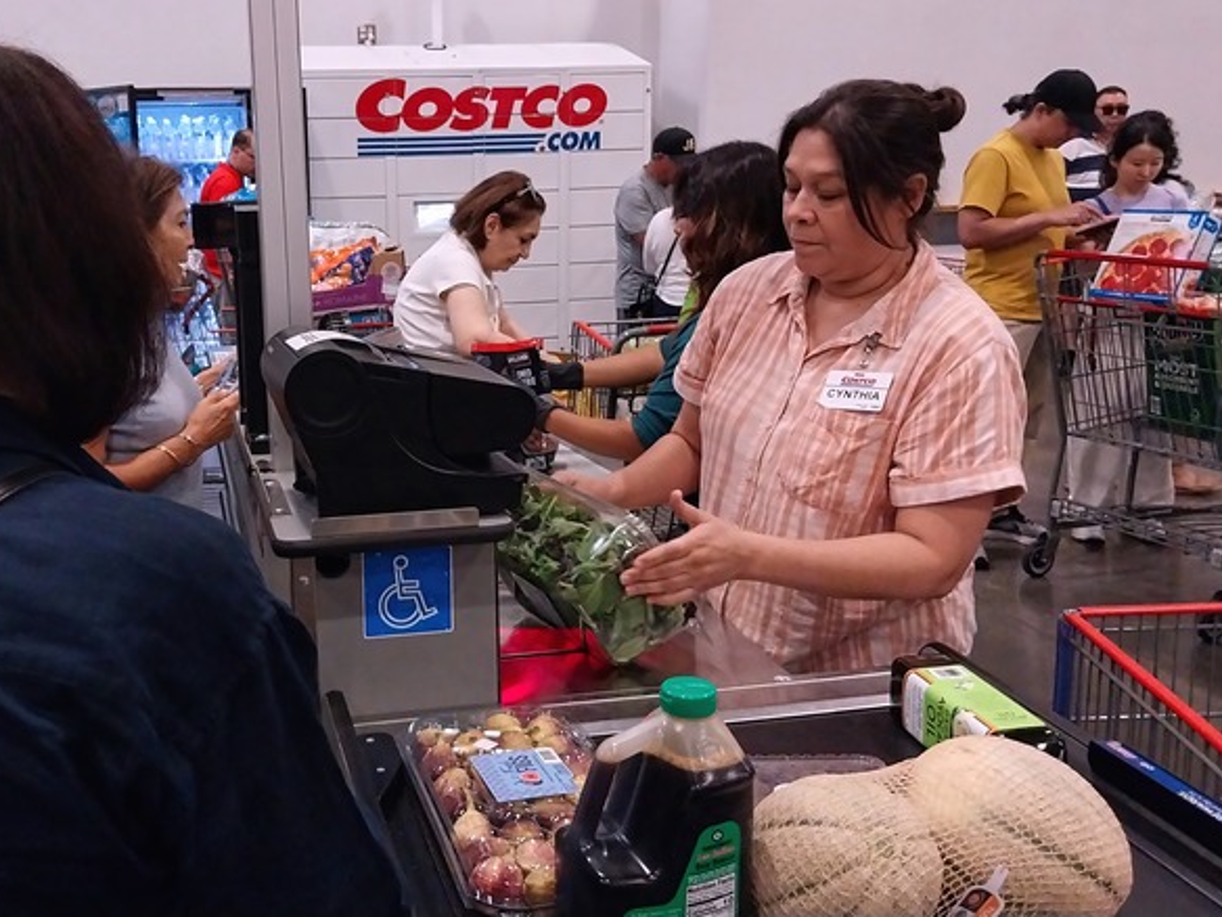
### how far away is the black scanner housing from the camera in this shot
2.29 metres.

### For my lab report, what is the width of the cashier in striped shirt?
0.50 metres.

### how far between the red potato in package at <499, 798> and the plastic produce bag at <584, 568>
0.50 metres.

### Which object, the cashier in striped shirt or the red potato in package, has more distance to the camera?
The cashier in striped shirt.

